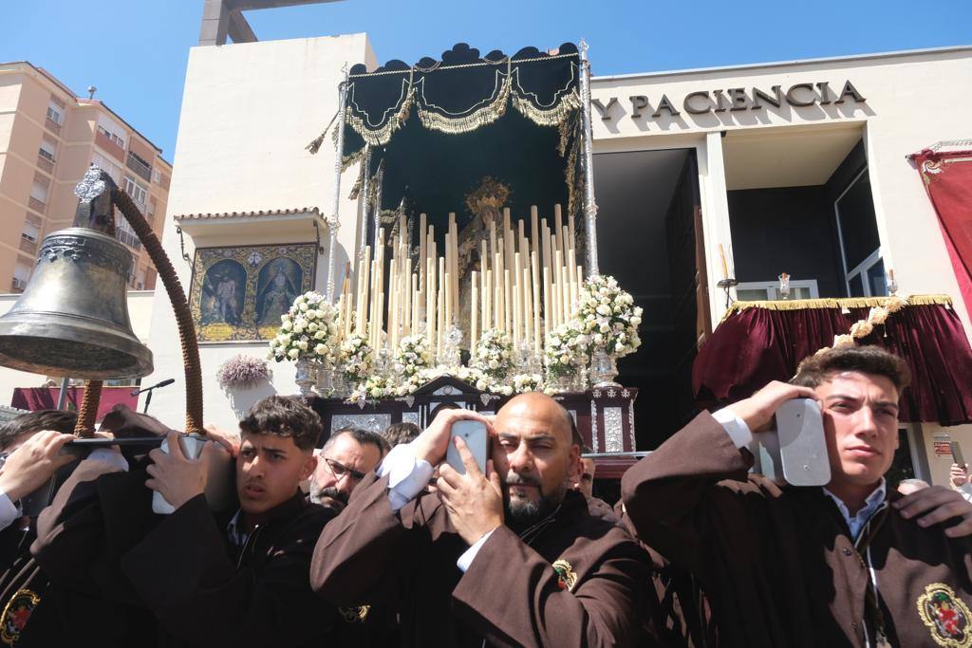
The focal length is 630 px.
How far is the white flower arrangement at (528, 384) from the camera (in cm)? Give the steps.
Opposite edges: (513, 385), (544, 381)
Actual size ≈ 29.5 cm
Apparent size = sqrt((544 - 513)^2 + (385 - 381)^2) = 31 px
Depth = focal length * actual size / apparent size = 630 * 29.5 / 31 = 599.5 cm
